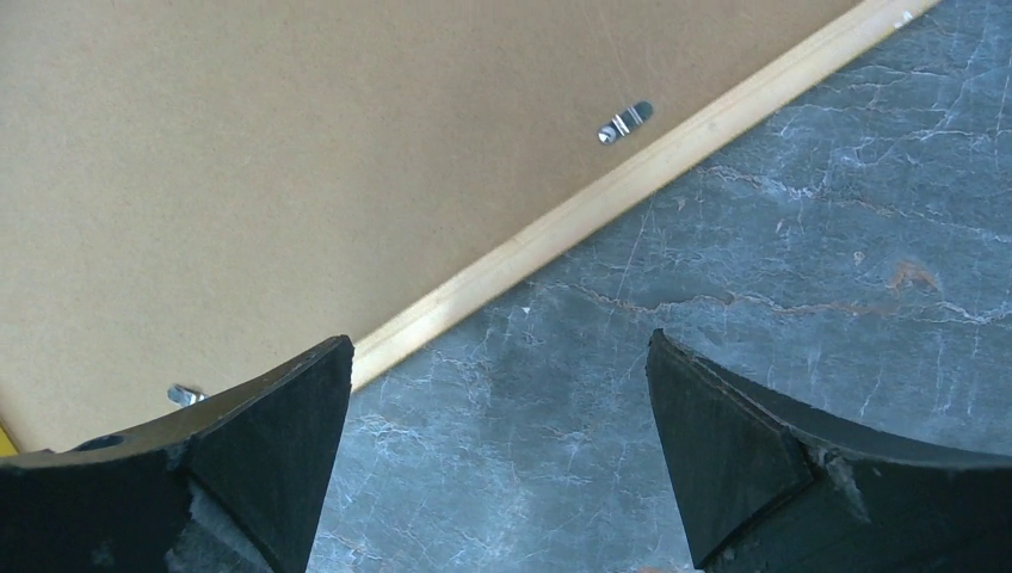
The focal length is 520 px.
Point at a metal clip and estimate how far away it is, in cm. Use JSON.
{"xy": [634, 116], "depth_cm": 20.6}
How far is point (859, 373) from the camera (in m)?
0.20
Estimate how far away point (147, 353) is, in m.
0.23
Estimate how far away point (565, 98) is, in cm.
20.8
